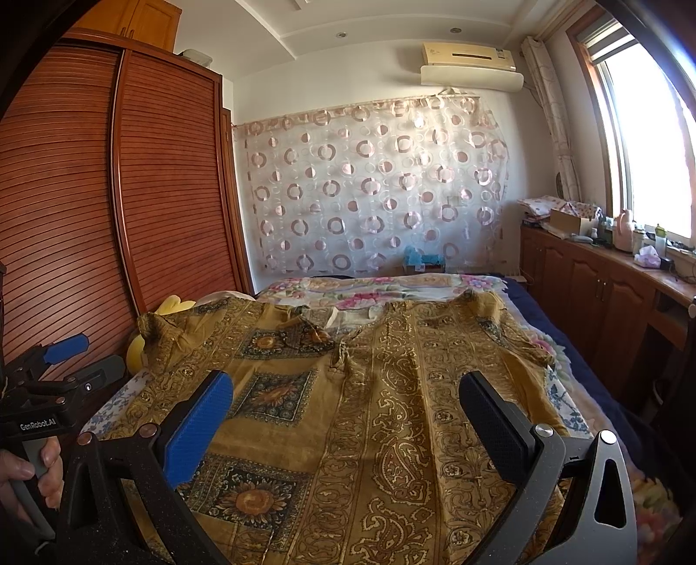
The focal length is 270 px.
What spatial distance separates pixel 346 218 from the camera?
6.598 feet

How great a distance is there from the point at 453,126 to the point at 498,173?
0.482 m

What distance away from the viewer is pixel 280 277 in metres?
2.277

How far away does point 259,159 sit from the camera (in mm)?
1952

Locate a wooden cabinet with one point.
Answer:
(609,287)

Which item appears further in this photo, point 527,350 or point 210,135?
point 210,135

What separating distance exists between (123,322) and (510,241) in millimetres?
2368

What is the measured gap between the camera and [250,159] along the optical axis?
1961 mm

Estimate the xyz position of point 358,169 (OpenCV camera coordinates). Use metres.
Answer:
(0.084, -0.939, 1.862)

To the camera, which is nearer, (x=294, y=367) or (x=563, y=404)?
(x=563, y=404)

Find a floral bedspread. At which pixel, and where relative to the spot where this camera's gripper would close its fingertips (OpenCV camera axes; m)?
(383,291), offset (0.176, -0.051, 1.177)

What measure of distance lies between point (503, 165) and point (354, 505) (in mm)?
2184

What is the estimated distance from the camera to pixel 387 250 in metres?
2.043

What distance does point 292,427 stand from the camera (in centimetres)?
25.2

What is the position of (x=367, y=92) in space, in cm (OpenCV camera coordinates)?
(15.5, -154.0, 162.4)

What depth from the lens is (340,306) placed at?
121.8 cm

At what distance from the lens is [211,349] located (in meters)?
0.393

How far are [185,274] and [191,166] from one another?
0.493m

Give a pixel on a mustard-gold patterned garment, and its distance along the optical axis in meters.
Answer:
[383,391], 0.291 meters

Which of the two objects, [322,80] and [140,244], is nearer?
[140,244]
